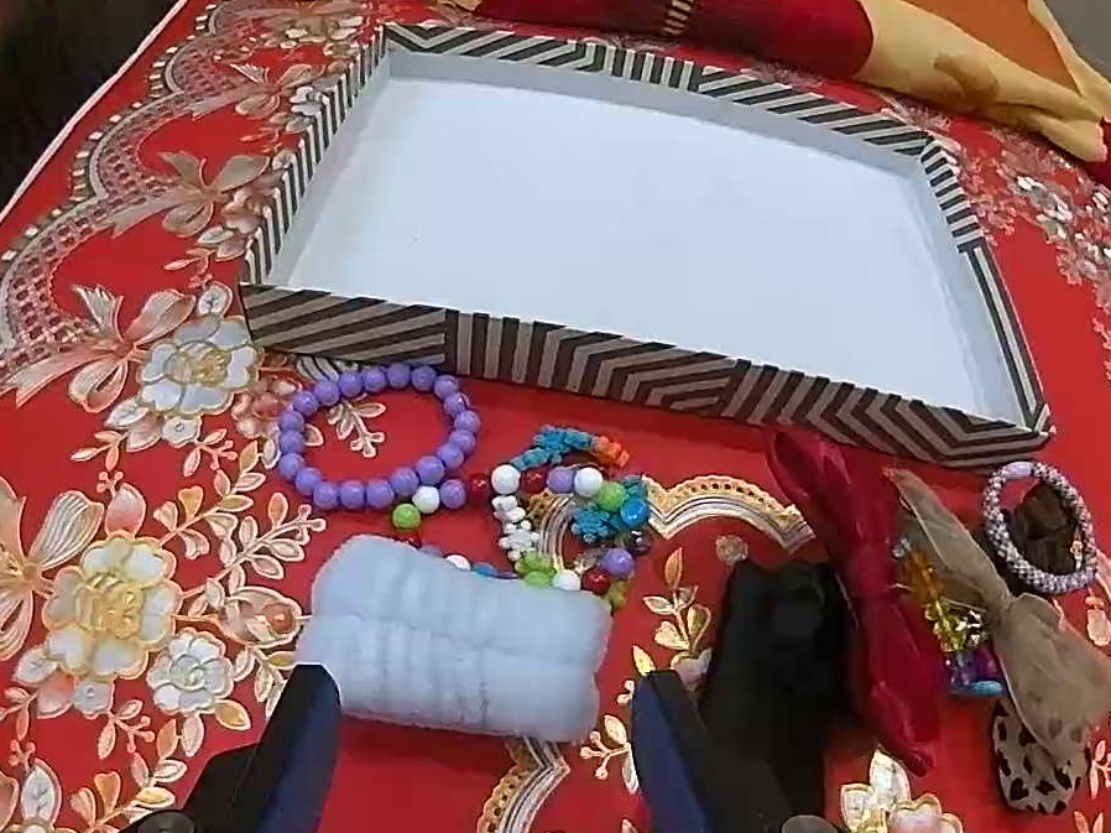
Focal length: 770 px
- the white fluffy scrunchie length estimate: 7.8 cm
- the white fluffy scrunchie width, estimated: 4.2 cm
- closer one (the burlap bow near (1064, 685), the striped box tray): the burlap bow
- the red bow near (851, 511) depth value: 20.8 cm
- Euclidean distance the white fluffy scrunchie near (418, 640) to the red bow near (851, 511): 13.1 cm
